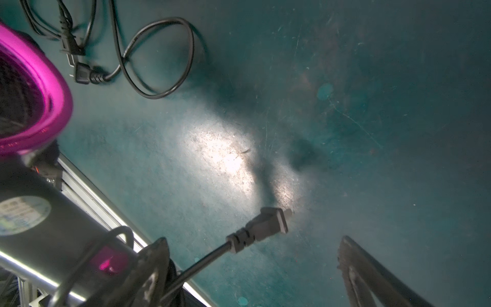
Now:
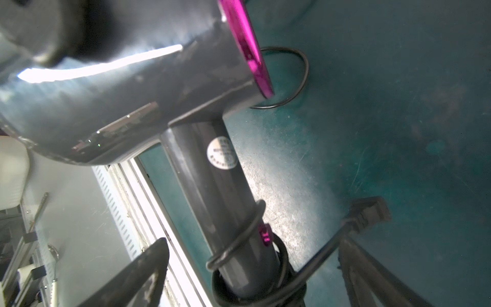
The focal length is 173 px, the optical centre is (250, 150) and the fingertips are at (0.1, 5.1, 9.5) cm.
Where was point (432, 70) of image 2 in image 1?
[307, 7]
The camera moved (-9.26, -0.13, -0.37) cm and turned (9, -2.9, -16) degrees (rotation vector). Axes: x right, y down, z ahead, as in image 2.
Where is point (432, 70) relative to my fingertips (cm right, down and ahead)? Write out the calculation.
In image 1: (307, 7)
Lens distortion: small
With the camera's turn undone = (307, 7) rotated by (-9, 2.9, 16) degrees = (342, 65)
Disparity in x = 342 − 432 = -90 px
Pixels from centre = 342 − 250 = 92 px
Depth = (focal length × move right − pixels from centre × move ahead) ÷ disparity = (173 × (-9.26) − 92 × (-0.37)) ÷ (-90) = (-1601.98 − (-34.04)) ÷ (-90) = -1567.94 ÷ (-90) = 17.4 cm
Right of the camera ≈ 18.4 cm
Down from the camera ≈ -7.5 cm
From the fingertips = (right, down, depth) − fingertips = (18.4, -7.5, 17.4) − (0.1, 5.1, 9.5) = (18.3, -12.6, 7.9) cm
Is that point where the fingertips would close? no
